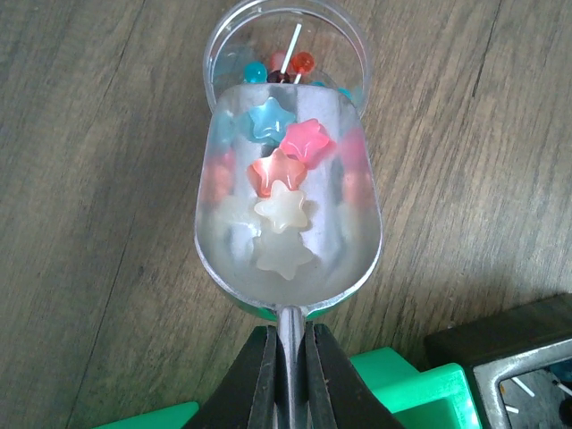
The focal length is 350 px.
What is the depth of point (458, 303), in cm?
21.7
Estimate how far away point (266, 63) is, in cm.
22.8
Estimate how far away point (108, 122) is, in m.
0.228
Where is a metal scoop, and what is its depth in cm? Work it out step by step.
Position in the image: (289, 274)
Endpoints: (199, 255), (379, 255)
Size in pixels = 379 − 199 = 180 px
Real size ≈ 5.2 cm
Distance from the camera = focal length × real size / size in pixels = 350 × 5.2 / 180 = 10.1 cm
